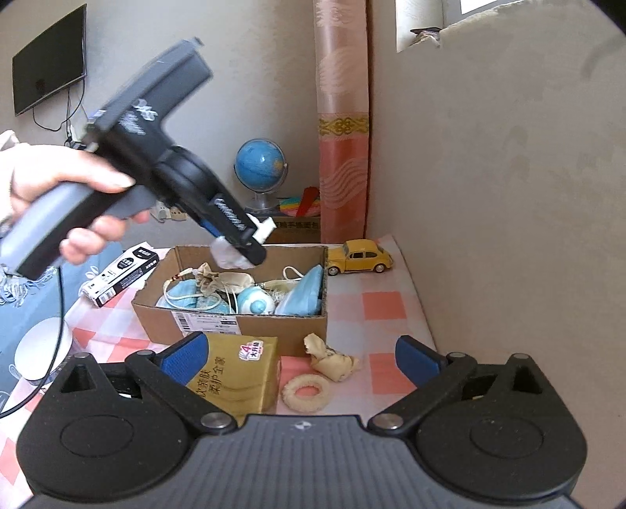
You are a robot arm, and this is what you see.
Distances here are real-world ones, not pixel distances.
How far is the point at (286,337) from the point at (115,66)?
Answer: ~1.512 meters
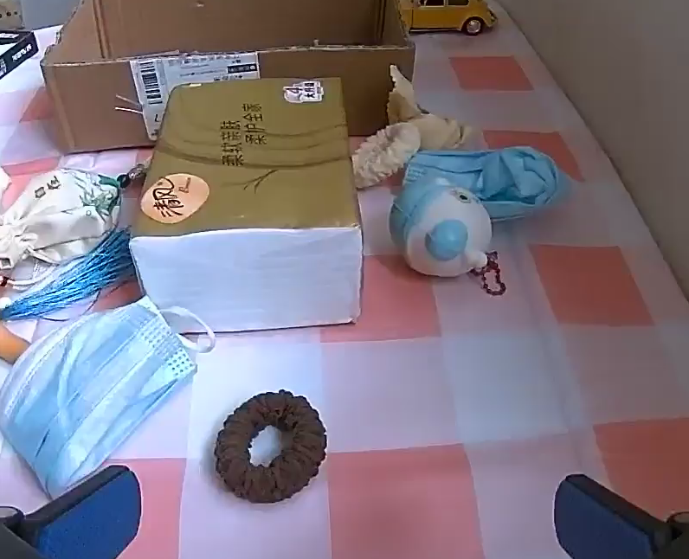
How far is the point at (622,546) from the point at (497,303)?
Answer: ~0.218 meters
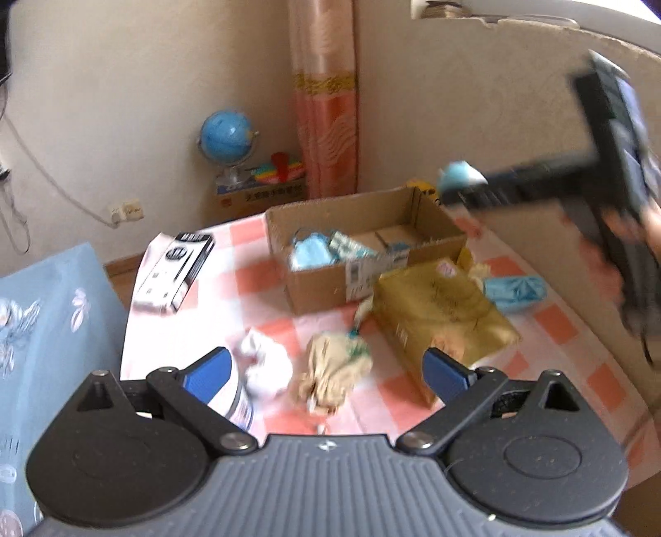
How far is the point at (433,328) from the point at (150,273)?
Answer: ~0.375 meters
